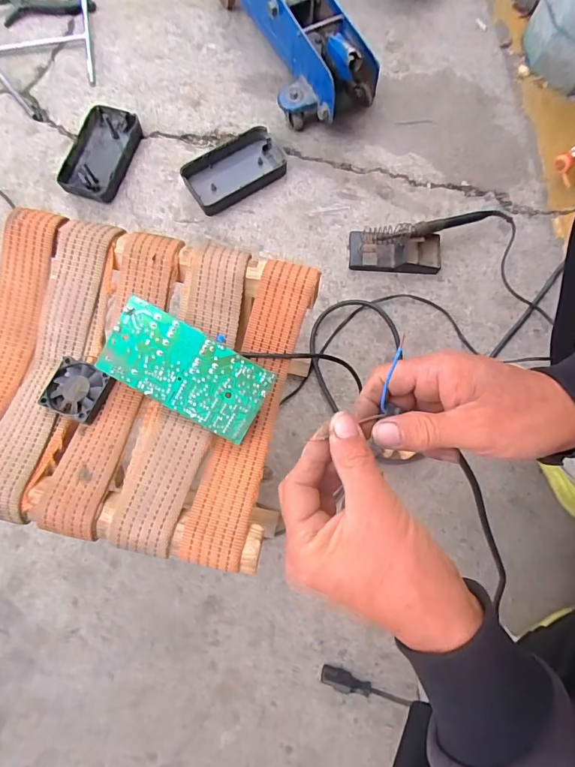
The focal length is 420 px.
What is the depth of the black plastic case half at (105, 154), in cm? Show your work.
Endpoints: (123, 110), (83, 198)
Real size ≈ 16.9 cm
Size in the image = √((123 - 83)² + (198 - 110)²) = 97 px
Distance = focal length · real size / size in the image = 420 · 16.9 / 97 = 73.2 cm
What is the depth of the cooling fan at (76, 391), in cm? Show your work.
Endpoints: (93, 365), (62, 416)
Real size ≈ 5.3 cm
Size in the image = √((93 - 62)² + (416 - 365)²) = 60 px
Distance = focal length · real size / size in the image = 420 · 5.3 / 60 = 37.1 cm
